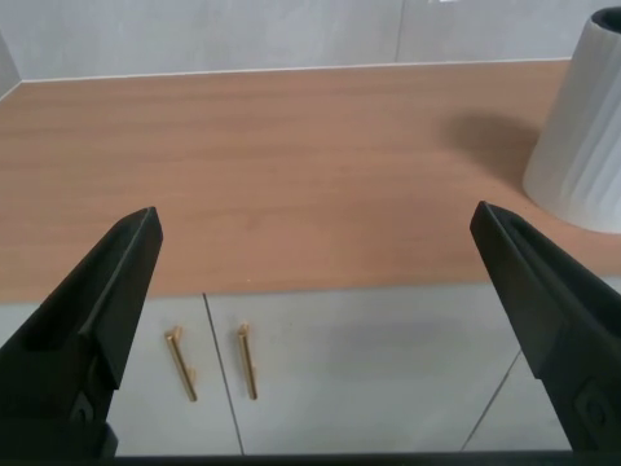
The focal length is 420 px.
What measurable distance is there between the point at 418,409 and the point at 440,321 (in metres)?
0.258

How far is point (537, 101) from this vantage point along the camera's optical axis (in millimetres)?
750

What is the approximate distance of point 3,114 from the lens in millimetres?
700

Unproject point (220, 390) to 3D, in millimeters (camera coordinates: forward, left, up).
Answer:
(556, 121, -211)

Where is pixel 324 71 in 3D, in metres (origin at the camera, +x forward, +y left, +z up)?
(0.866, -0.027, 0.331)

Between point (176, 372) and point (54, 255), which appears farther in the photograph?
point (176, 372)

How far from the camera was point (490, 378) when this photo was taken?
0.610 meters

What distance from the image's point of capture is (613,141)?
41.9 centimetres

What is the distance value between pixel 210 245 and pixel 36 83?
2.181ft

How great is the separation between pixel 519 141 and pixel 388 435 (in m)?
0.530

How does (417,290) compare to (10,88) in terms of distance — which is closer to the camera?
(417,290)

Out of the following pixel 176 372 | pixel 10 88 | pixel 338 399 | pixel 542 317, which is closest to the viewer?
pixel 542 317

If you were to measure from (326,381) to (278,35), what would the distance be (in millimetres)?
652

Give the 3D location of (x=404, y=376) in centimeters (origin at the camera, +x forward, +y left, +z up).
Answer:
(57.7, -12.7, -19.5)

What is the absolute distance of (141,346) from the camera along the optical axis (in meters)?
0.458

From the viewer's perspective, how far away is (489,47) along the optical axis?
0.882 meters

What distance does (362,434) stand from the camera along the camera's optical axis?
0.724 metres

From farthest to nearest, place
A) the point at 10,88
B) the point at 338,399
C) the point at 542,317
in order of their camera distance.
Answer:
1. the point at 10,88
2. the point at 338,399
3. the point at 542,317

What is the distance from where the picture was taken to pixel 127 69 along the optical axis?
2.747 ft

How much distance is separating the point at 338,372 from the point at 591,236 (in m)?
0.332

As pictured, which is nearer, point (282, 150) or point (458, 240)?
point (458, 240)

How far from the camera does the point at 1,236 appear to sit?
1.476ft

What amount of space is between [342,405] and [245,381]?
0.170 m
